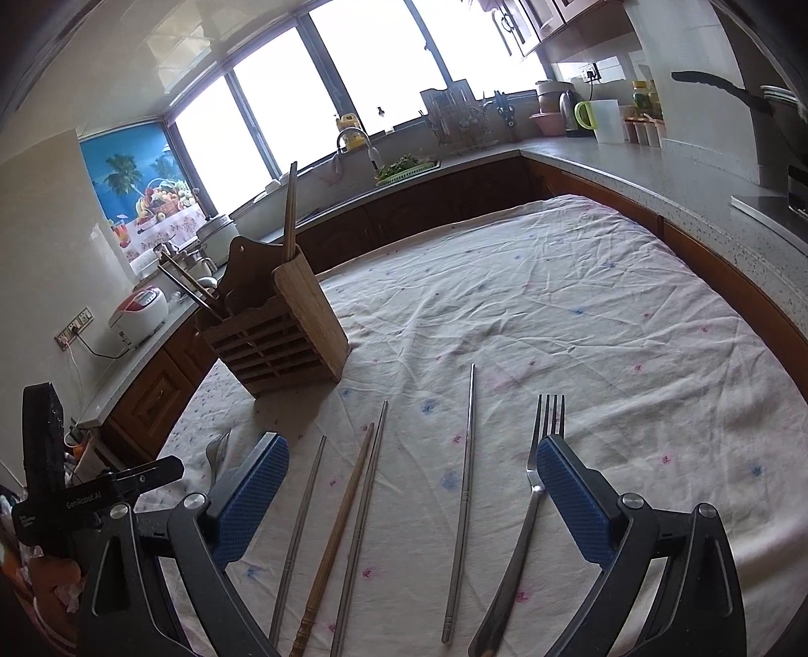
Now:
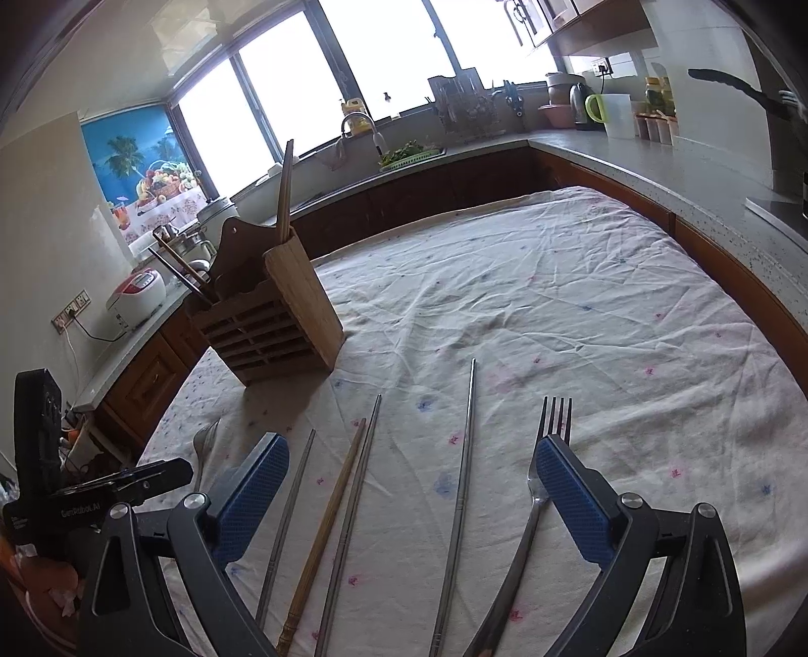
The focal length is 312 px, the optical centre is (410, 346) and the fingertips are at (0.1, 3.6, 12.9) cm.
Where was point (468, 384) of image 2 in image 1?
[468, 387]
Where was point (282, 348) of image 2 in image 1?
[291, 360]
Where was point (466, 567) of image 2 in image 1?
[473, 554]
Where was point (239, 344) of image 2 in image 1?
[248, 358]
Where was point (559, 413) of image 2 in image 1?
[553, 409]
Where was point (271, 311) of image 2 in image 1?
[280, 325]
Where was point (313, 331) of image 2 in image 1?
[321, 343]
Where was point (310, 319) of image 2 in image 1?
[318, 332]
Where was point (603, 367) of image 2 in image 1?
[594, 366]
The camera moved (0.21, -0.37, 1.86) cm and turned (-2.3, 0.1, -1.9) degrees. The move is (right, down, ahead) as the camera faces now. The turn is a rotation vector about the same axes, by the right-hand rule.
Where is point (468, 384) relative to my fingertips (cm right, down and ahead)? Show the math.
Match in image 1: (468, 387)
Lens distortion: small
Corrected for the turn = (468, 387) rotated by (2.3, -0.1, 1.9) degrees = (466, 376)
Parallax in y = 376 - 384 = -8 px, too small to triangulate
Estimated depth: about 24.2 cm
Right of the camera = (x - centre x) * depth / focal length = (468 - 410) * 24.2 / 312 = 4.5 cm
Down from the camera = (y - centre y) * depth / focal length = (384 - 346) * 24.2 / 312 = 2.9 cm
From the fingertips = (right, down, depth) - fingertips = (4.5, 2.9, 24.2) - (0.1, 3.6, 12.9) = (4.4, -0.7, 11.3) cm
Between the fingers? no
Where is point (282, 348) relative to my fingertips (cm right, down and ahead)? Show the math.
Match in image 1: (291, 360)
Lens distortion: small
Corrected for the turn = (291, 360) rotated by (2.3, -0.1, 1.9) degrees = (290, 344)
Parallax in x = 290 - 282 = 8 px, too small to triangulate
Estimated depth: about 30.6 cm
Right of the camera: about -13.4 cm
Down from the camera: about 0.2 cm
From the fingertips = (right, down, depth) - fingertips = (-13.4, 0.2, 30.6) - (0.1, 3.6, 12.9) = (-13.5, -3.4, 17.7) cm
Between the fingers? no
